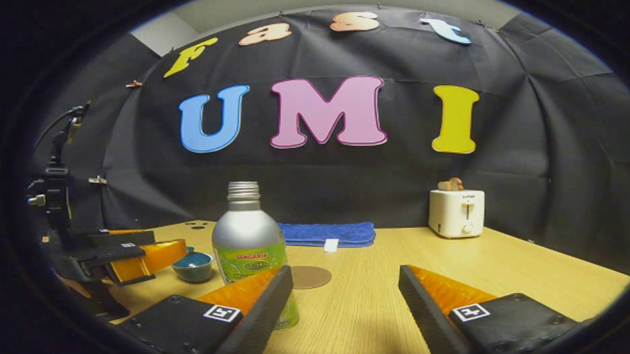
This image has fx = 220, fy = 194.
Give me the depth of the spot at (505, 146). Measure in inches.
About 18.7 inches.
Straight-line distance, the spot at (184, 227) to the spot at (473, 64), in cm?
About 129.4 centimetres.
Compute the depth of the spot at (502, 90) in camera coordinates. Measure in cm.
About 46.9 centimetres.
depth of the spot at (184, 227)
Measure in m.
About 0.708 metres.
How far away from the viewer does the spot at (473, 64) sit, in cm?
About 50.4 centimetres.
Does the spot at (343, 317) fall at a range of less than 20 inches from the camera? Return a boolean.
True
